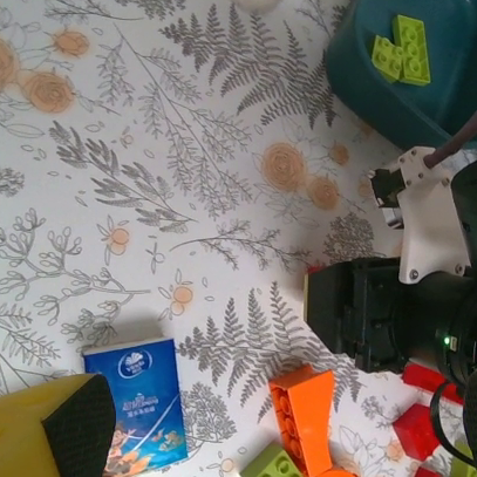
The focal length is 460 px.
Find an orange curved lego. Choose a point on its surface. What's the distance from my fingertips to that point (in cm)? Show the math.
Where the fingertips would meet: at (288, 394), depth ≈ 9.4 cm
Orange curved lego: at (302, 393), depth ≈ 31.3 cm
Ahead = object depth - fingertip depth = 31.3 - 9.4 = 21.9 cm
Right of the fingertips ≈ 1.4 cm
Down from the fingertips ≈ 8.0 cm
Straight-line distance = √(ahead² + right² + down²) = √(21.9² + 1.4² + 8.0²) = 23.4 cm
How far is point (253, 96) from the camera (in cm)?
36.5
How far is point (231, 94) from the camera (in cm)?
35.6
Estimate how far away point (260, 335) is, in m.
0.338
